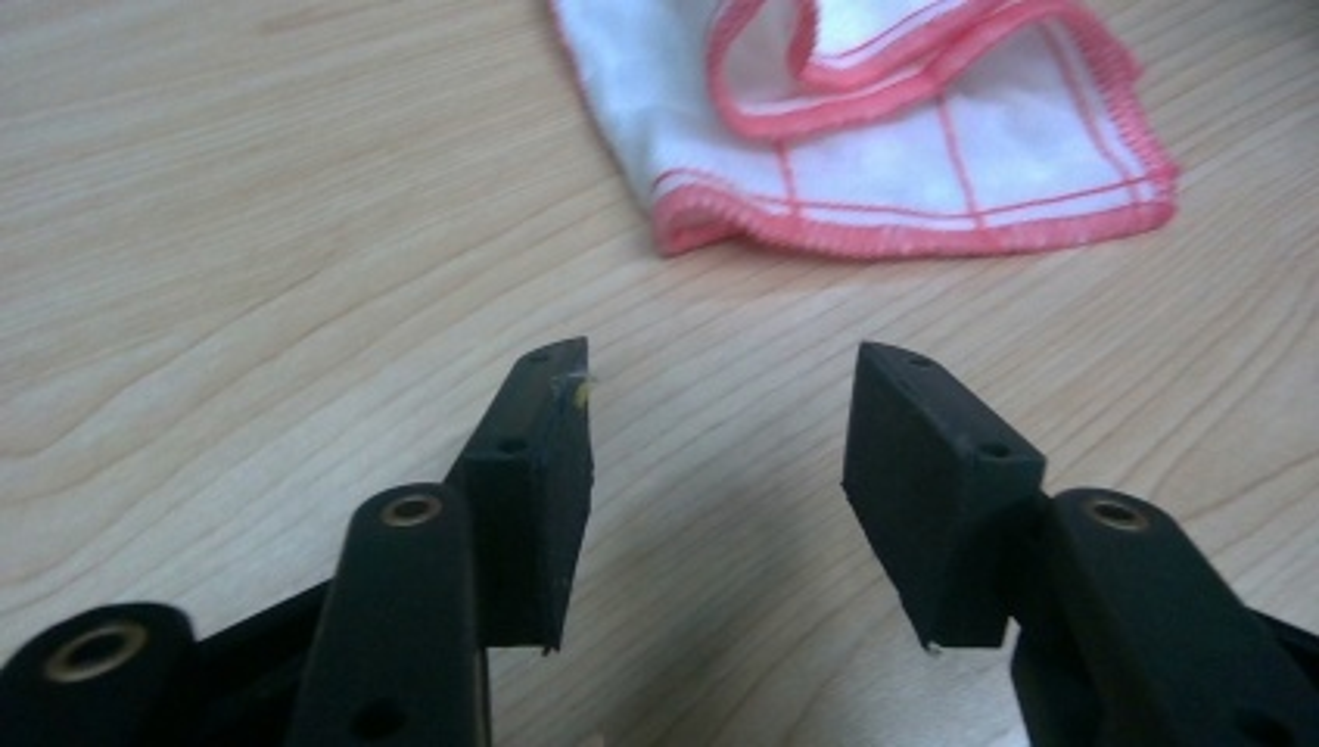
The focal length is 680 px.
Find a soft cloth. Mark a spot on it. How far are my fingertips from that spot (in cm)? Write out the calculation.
Where the fingertips would meet: pixel (721, 412), depth ≈ 11.2 cm
Soft cloth: pixel (850, 129), depth ≈ 15.2 cm
Ahead = object depth − fingertip depth = 15.2 − 11.2 = 4.0 cm
Right of the fingertips ≈ 3.3 cm
Down from the fingertips ≈ -6.2 cm
Straight-line distance = √(ahead² + right² + down²) = √(4.0² + 3.3² + (-6.2)²) = 8.1 cm
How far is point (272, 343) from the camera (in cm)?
13.7
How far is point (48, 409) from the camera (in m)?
0.129
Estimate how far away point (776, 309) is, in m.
0.144
